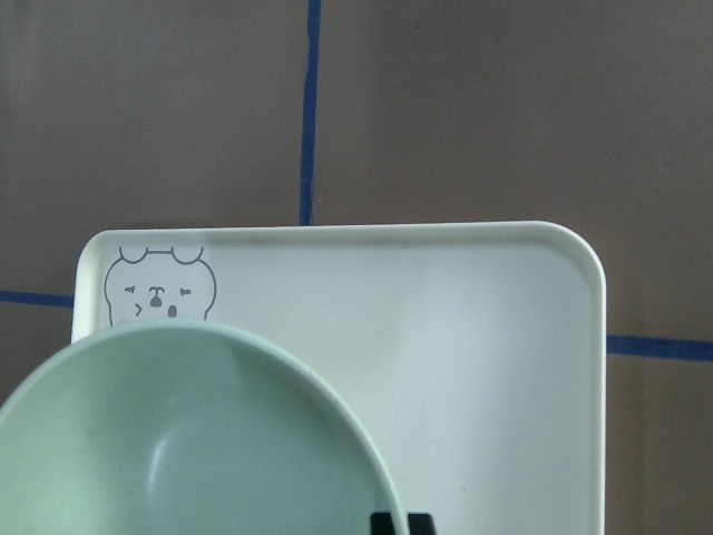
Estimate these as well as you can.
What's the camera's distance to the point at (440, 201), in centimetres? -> 30.4 cm
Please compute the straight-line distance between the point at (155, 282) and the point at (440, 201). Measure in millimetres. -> 226 mm
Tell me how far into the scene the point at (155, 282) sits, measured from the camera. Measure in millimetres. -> 391 mm
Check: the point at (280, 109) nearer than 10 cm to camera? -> no
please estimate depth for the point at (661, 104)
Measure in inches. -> 10.2 in
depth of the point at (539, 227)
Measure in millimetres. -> 275 mm
